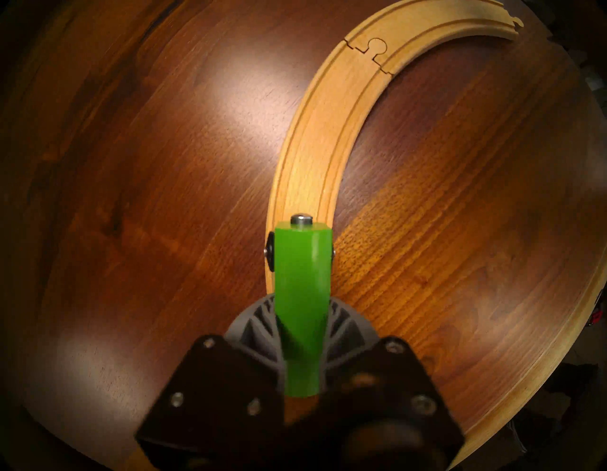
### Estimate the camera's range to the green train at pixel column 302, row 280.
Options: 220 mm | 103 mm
103 mm

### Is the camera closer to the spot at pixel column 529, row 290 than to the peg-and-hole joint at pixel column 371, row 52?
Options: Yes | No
No

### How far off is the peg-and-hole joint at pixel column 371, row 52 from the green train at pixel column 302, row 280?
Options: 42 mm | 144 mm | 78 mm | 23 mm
144 mm

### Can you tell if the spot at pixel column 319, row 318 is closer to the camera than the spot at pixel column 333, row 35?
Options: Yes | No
Yes

